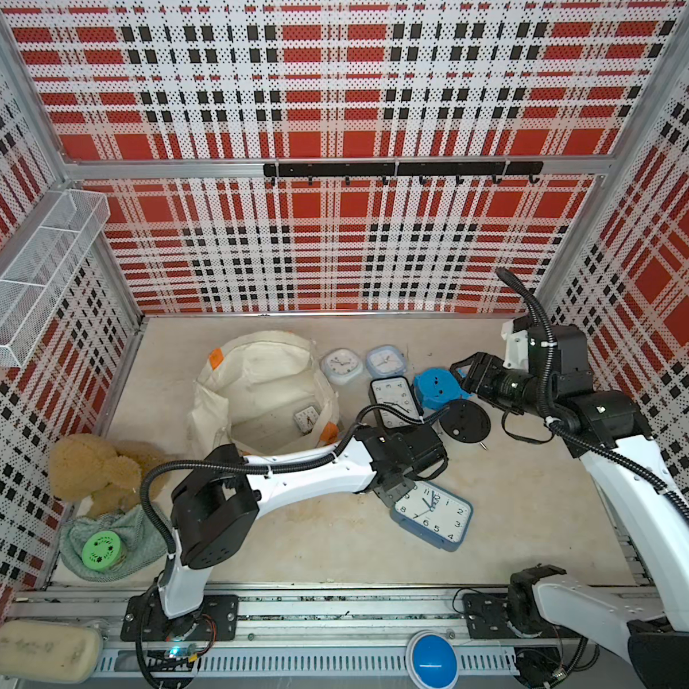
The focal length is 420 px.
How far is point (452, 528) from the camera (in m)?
0.82
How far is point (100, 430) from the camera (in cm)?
104.4
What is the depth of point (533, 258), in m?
1.13
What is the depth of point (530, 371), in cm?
56.1
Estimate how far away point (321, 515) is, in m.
0.87
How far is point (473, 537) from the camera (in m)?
0.83
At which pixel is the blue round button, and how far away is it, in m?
(430, 655), 0.690 m
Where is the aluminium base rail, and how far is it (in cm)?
(283, 633), 74.0 cm
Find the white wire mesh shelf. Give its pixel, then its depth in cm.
(4, 330), 69.4 cm
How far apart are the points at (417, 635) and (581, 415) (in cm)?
49.1
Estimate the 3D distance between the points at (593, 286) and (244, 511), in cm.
99.2
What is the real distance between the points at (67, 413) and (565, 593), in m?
1.00
